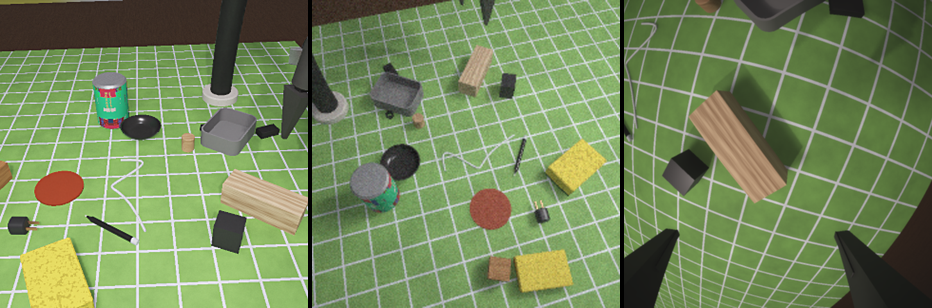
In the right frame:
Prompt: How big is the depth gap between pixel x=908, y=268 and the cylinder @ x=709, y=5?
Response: That's about 50.3 inches.

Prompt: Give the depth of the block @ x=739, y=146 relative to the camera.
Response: 7.7 inches, roughly.

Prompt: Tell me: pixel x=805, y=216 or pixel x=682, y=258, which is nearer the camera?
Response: The nearer one is pixel x=805, y=216.

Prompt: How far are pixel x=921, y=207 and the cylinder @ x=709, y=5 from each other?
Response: Close to 72.7 inches.

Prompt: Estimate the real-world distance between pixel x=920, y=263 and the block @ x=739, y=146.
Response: roughly 99.6 inches

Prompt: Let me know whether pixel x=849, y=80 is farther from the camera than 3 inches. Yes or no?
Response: yes

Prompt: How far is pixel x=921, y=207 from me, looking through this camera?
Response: Depth: 47.8 inches.

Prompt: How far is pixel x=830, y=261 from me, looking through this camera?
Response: It's roughly 11.6 inches from the lens.

